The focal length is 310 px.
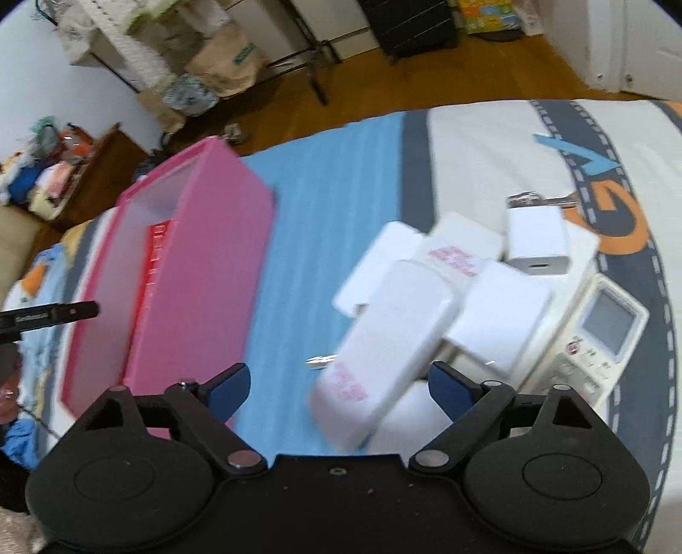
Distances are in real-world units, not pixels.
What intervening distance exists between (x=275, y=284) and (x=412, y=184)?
0.154 m

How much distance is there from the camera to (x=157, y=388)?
190 mm

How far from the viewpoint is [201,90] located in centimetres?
118.5

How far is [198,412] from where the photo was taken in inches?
2.92

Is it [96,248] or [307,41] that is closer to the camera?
[96,248]

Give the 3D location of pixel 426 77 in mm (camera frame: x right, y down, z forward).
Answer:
(349, -856, 985)

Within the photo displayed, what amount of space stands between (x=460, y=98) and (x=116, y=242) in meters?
1.087

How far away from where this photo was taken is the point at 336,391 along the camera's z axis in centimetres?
19.3

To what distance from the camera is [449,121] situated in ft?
0.922

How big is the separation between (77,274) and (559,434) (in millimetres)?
923

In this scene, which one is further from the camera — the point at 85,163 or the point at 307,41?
the point at 307,41

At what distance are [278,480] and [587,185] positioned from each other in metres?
0.281

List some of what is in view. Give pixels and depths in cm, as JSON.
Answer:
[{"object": "white remote control", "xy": [597, 341], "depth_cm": 14.2}, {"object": "wooden cabinet", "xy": [98, 179], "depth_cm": 88.4}, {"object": "white charger", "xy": [537, 243], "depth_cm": 16.4}]

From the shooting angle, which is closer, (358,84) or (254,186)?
(254,186)

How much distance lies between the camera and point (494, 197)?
0.738 ft

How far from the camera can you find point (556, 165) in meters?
0.206

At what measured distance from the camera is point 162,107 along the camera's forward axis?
49.37 inches

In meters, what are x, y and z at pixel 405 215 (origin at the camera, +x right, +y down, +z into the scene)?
(0.057, -0.069, 0.256)
